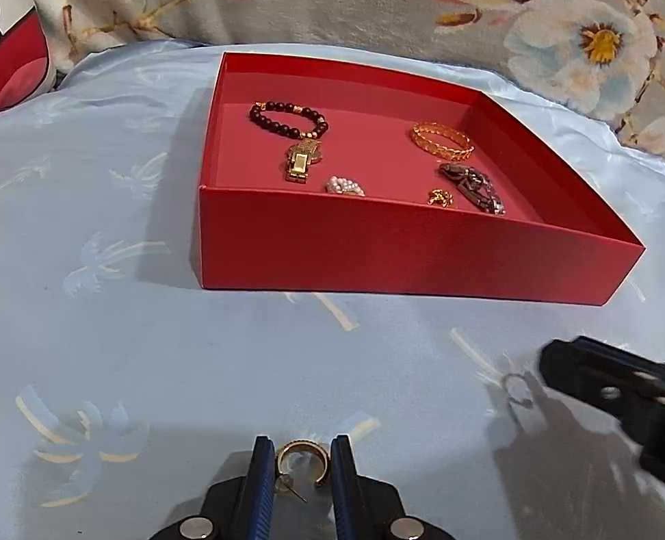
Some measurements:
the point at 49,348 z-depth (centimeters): 13.1
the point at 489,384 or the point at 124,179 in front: point at 489,384
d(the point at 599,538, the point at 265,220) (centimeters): 18.0
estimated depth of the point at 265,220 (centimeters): 15.4
